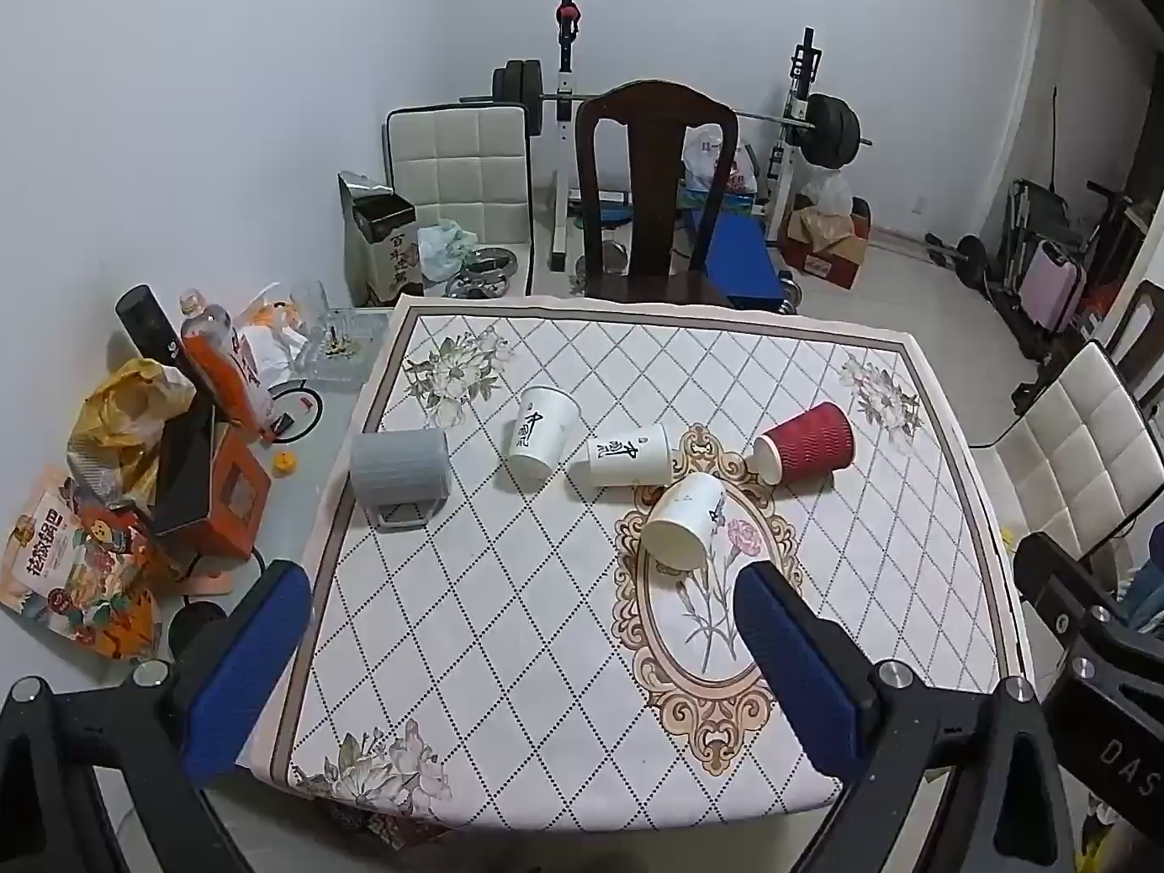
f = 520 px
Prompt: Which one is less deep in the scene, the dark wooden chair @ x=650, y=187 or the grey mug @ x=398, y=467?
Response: grey mug

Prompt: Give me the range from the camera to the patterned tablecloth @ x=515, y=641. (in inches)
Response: 18.6

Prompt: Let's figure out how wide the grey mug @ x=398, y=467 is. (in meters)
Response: 0.105

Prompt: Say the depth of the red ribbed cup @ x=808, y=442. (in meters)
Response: 0.523

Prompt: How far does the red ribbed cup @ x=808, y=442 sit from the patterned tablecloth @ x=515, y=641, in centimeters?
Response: 38.7

